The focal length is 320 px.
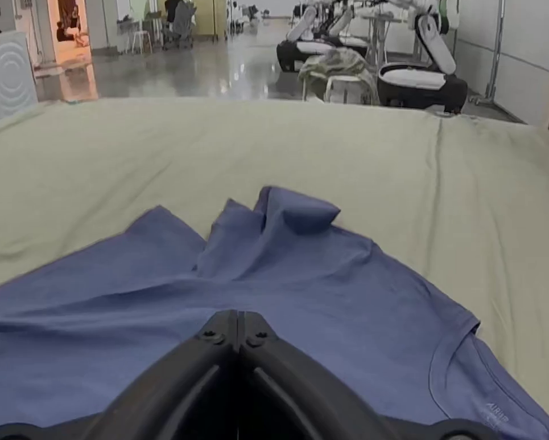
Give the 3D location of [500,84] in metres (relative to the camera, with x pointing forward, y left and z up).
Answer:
(2.551, -2.305, 1.234)

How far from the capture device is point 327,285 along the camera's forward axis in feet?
1.081

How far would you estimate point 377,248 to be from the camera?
37.6cm

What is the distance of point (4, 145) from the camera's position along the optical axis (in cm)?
65.0

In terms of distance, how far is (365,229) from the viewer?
42.1cm

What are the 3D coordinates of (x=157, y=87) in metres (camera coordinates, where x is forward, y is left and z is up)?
(3.348, 1.340, 1.517)

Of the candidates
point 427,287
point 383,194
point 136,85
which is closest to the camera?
point 427,287

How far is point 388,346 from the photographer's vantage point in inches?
10.68

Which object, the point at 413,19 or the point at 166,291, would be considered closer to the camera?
the point at 166,291

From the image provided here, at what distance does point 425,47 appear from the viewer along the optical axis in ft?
7.086

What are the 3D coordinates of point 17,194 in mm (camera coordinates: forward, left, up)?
(455, 456, 33)

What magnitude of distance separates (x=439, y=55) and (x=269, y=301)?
2571 millimetres

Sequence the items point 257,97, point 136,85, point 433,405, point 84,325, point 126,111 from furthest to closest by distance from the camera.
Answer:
1. point 136,85
2. point 257,97
3. point 126,111
4. point 84,325
5. point 433,405

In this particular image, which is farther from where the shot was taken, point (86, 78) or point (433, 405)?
point (86, 78)

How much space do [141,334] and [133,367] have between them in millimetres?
36

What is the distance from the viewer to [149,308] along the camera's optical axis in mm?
298

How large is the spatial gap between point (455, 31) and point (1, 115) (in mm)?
4998

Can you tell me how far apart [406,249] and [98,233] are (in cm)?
39.8

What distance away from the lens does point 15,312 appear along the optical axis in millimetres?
263

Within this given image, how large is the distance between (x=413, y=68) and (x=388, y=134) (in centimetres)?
203.3

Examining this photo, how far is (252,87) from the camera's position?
3233 mm

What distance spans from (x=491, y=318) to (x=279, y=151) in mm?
466

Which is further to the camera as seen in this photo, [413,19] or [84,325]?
[413,19]
